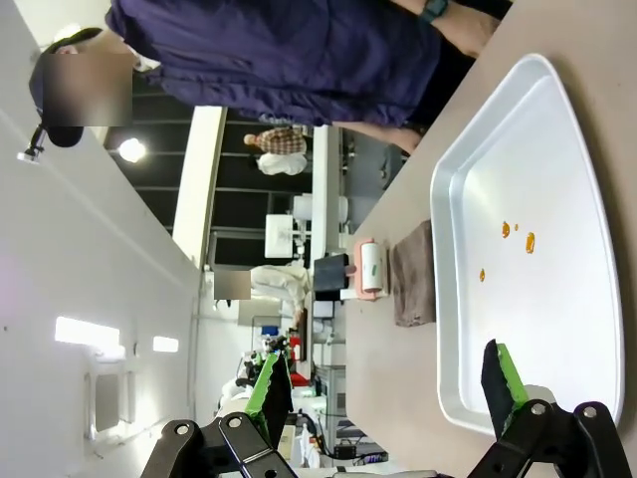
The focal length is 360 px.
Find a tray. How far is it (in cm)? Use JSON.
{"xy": [519, 168], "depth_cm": 33.4}
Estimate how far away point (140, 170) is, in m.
5.746
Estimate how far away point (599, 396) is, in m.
0.199
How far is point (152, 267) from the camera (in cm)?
394.0
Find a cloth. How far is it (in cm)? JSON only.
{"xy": [412, 254], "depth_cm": 61.9}
